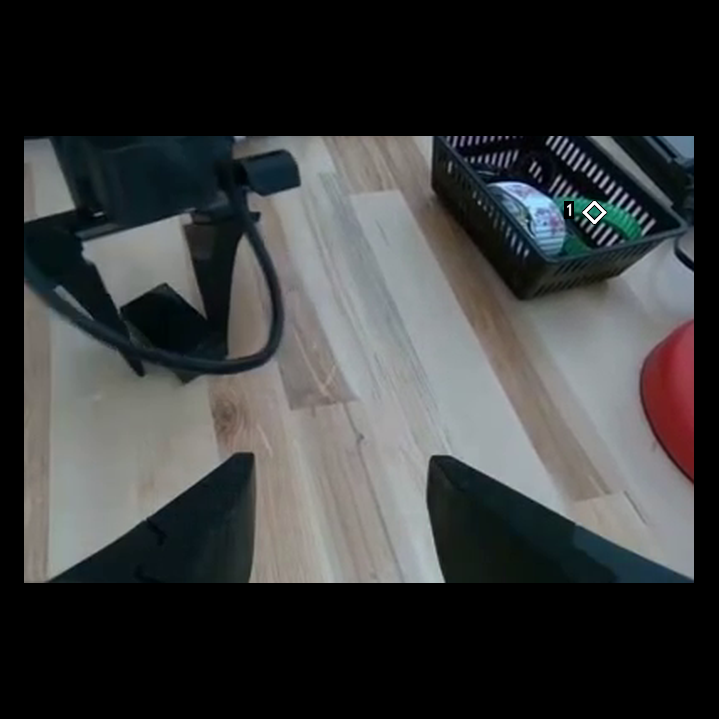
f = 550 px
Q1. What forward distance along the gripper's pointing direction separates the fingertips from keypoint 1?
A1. 286 mm

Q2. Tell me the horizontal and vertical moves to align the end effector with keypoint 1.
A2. 191 mm right; 36 mm up

